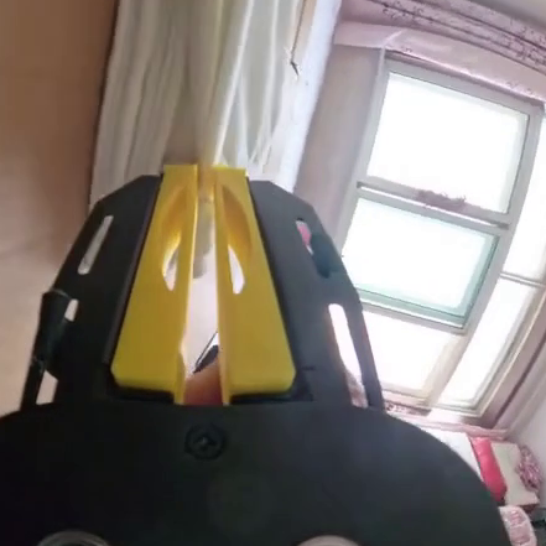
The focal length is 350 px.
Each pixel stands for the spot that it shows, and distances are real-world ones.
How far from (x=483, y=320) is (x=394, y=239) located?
1596 mm

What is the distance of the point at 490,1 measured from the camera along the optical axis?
2.42 metres

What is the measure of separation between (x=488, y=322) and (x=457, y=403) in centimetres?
128.9

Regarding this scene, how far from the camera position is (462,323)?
4.04 meters

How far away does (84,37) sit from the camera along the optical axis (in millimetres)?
163

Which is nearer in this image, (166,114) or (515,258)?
(166,114)

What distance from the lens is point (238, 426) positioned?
0.06 meters

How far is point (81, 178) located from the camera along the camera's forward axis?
229mm

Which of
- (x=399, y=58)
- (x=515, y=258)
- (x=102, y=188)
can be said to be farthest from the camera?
(x=515, y=258)

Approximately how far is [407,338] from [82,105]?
454.1 cm

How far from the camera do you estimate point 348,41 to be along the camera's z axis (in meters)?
2.75

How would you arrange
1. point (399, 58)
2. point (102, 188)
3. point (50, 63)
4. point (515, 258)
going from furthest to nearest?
1. point (515, 258)
2. point (399, 58)
3. point (102, 188)
4. point (50, 63)

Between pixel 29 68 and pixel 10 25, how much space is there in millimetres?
30

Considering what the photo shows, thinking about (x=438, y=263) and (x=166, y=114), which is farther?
(x=438, y=263)

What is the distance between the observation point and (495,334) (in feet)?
13.32

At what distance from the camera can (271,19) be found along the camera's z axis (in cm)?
27.6

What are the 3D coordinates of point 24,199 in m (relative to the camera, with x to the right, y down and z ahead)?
(-0.157, -0.038, 0.181)

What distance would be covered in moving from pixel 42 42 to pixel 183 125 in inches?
4.26

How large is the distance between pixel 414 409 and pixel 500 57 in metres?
4.30

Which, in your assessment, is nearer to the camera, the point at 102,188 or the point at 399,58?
the point at 102,188

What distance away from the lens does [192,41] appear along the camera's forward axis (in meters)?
0.18

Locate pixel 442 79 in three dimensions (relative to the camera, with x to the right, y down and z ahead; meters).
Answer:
(1.885, -1.861, 3.100)

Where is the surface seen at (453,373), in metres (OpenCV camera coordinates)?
(2.286, 1.361, 4.219)
